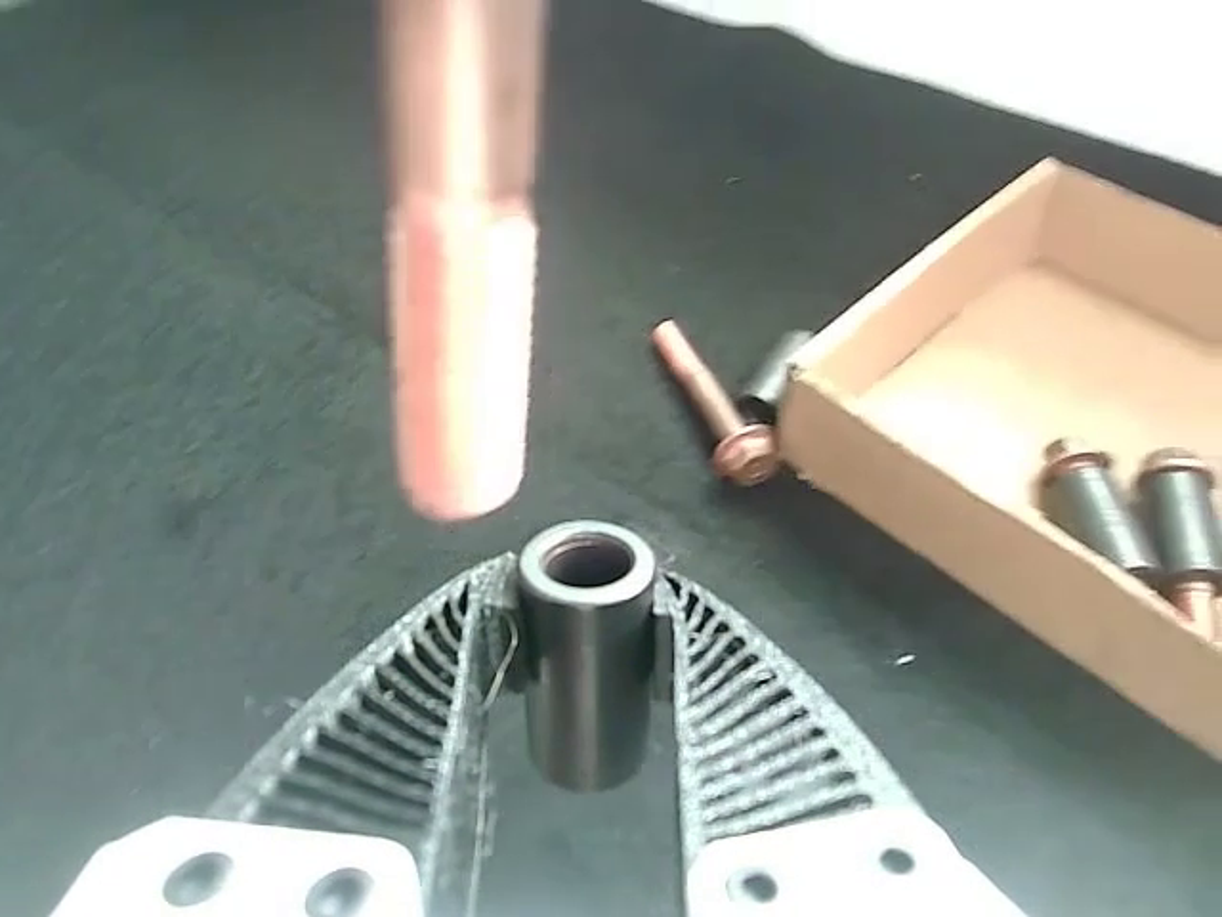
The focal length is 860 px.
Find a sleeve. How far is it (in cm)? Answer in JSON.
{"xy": [583, 673], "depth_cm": 12.1}
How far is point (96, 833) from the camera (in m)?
0.220
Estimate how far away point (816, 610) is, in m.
0.261
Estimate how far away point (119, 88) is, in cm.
45.6
